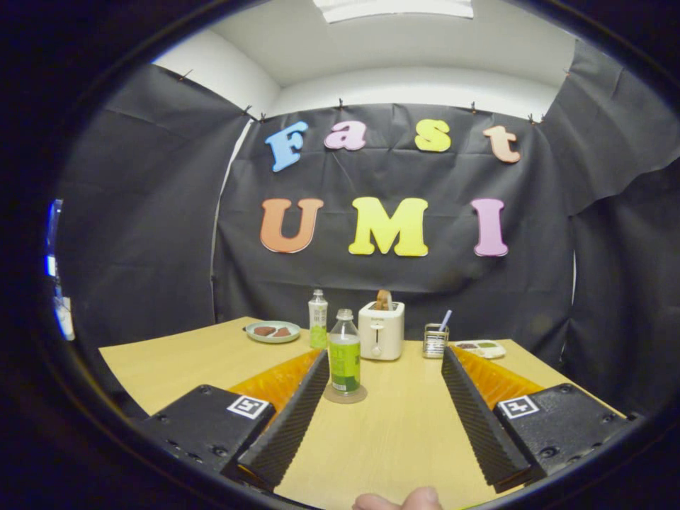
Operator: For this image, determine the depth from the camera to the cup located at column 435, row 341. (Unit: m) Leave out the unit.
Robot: 0.625
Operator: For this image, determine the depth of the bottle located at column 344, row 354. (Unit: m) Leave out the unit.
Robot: 0.409
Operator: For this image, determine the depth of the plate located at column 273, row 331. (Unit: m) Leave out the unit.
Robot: 0.789
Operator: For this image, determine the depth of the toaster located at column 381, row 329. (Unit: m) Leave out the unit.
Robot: 0.609
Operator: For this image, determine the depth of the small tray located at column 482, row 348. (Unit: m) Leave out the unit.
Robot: 0.564
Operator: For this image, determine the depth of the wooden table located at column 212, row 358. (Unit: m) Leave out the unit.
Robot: 0.507
